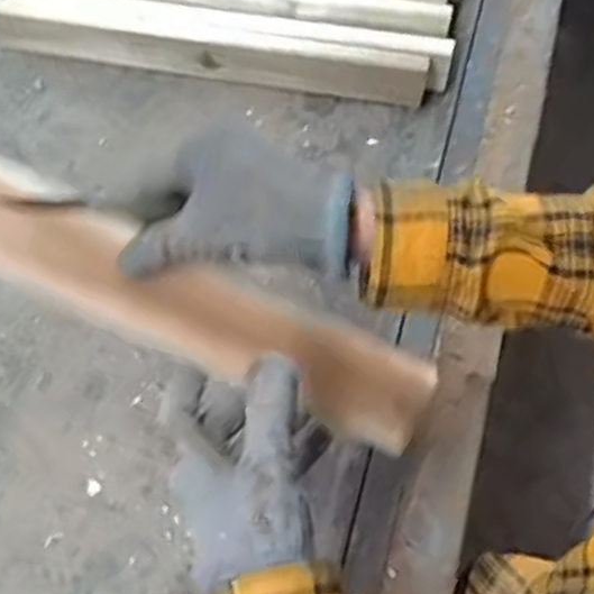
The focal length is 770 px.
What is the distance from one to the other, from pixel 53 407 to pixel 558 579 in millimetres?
344

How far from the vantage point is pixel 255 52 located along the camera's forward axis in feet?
1.97

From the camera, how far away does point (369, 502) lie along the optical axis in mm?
504

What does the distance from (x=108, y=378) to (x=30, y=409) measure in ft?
0.19

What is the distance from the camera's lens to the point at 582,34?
173.9 centimetres

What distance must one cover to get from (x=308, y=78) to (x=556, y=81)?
117.2cm

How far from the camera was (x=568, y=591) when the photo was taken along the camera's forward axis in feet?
1.27

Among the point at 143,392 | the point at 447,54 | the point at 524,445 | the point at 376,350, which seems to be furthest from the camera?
the point at 524,445

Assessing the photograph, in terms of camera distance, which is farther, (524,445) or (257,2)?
(524,445)

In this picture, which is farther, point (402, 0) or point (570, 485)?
point (570, 485)

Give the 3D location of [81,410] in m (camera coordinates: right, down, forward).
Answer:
(-0.152, 0.080, 0.538)

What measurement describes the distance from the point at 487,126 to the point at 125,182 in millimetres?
300

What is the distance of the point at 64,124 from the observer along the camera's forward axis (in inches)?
24.75

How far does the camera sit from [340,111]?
63.6 cm

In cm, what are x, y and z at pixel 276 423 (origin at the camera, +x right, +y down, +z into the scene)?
(-0.9, 5.6, 33.9)

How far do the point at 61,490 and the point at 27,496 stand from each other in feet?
0.07

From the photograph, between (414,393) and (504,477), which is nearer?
(414,393)

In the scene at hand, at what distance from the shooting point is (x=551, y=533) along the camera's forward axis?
4.574ft

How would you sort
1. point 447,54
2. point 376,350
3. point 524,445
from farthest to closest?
point 524,445, point 447,54, point 376,350

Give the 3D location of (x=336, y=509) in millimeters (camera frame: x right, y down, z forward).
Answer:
(26, 139, 504)

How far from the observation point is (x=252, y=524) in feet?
1.05

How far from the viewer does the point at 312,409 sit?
424 millimetres

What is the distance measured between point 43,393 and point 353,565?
0.802ft
